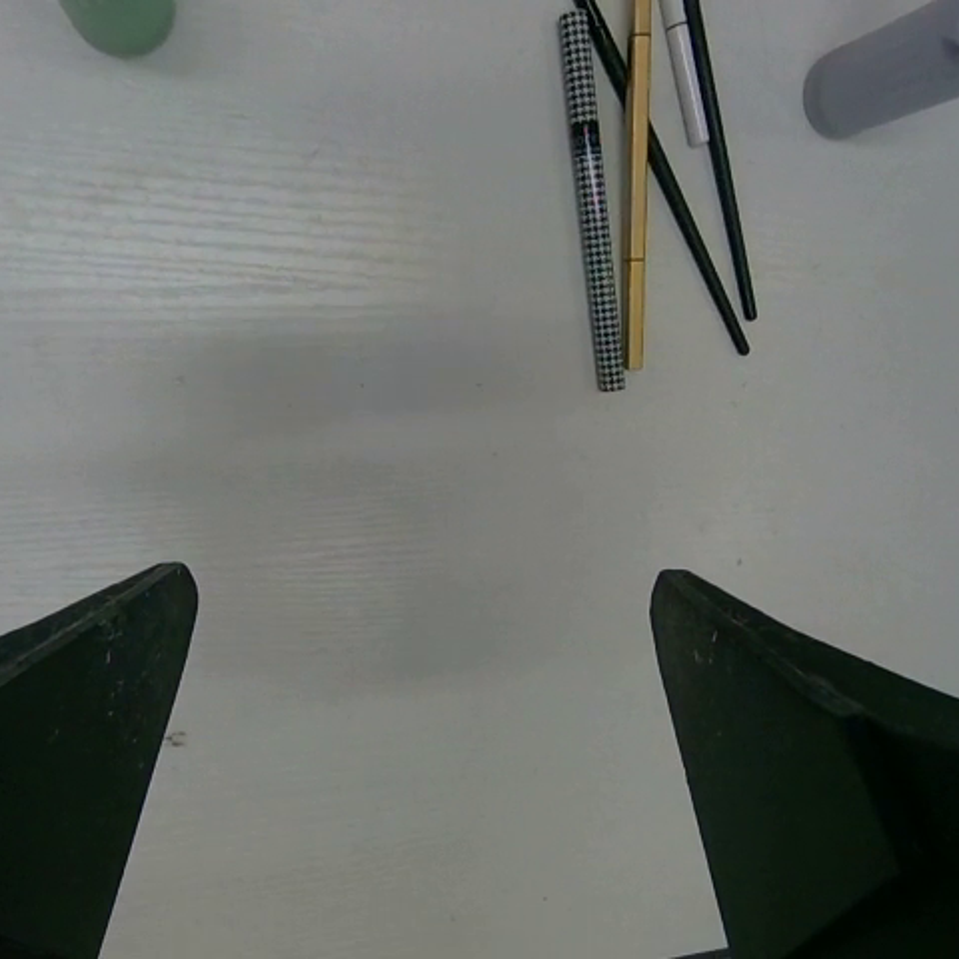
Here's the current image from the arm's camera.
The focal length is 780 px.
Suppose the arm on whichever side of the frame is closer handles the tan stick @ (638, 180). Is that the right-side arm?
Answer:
yes
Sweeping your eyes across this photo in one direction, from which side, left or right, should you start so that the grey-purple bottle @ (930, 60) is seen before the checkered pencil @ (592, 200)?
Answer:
right
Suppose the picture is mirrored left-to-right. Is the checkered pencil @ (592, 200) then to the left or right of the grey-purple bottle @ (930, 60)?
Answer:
right
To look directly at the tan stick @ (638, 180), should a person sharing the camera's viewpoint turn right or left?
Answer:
right
